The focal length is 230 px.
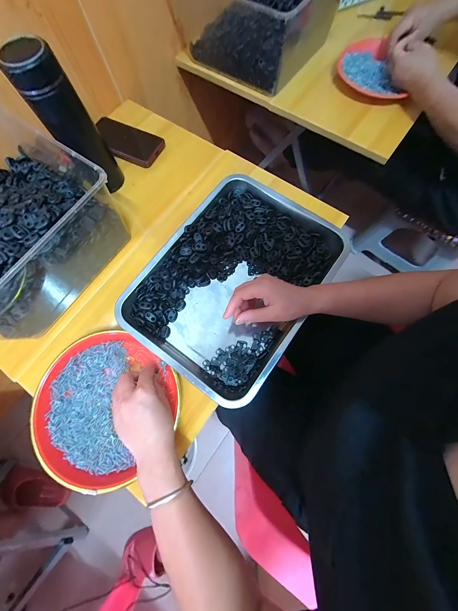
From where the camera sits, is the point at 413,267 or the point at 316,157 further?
the point at 413,267

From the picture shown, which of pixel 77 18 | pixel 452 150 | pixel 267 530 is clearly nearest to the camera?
pixel 267 530

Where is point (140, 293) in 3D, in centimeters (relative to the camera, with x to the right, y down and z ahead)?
(-15.4, -2.2, 40.0)

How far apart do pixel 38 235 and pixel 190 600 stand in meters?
0.481

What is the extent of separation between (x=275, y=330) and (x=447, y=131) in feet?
2.553

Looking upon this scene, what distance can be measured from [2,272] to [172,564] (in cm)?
43.6

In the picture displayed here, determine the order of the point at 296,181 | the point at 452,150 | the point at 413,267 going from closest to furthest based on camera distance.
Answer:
the point at 452,150
the point at 413,267
the point at 296,181

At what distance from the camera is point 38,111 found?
36.1cm

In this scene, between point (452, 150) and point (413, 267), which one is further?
point (413, 267)

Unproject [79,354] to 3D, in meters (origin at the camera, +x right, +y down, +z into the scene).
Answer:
(-0.253, 0.084, 0.391)

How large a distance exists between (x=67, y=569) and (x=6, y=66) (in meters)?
1.356

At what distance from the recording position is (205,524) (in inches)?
10.44

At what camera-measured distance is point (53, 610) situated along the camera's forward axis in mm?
724

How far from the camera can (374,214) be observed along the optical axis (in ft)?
2.940

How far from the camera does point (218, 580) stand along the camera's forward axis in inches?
9.49

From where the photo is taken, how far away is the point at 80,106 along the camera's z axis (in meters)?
0.391

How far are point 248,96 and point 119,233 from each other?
53.9cm

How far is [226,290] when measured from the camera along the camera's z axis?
42.1cm

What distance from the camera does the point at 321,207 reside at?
50.7cm

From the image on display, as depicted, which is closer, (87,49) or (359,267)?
(87,49)

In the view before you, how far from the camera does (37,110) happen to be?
1.183 feet

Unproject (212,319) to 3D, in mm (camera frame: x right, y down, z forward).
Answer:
(-30, 25, 407)

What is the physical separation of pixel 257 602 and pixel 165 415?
8.55 inches
